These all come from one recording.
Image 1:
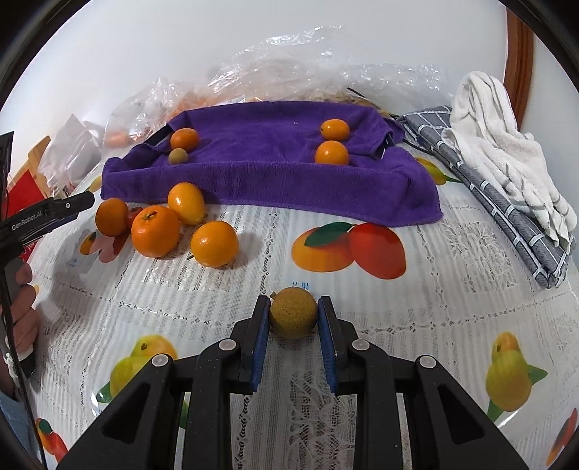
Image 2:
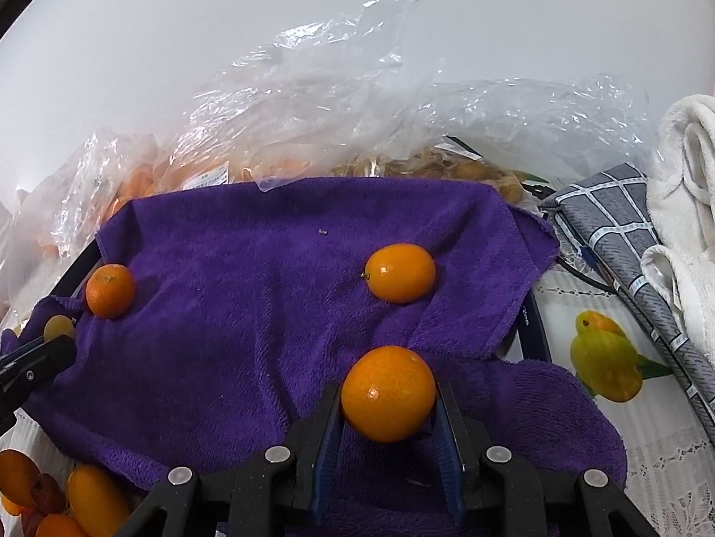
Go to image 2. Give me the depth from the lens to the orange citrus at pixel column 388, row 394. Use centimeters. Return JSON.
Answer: {"answer_cm": 9.9}
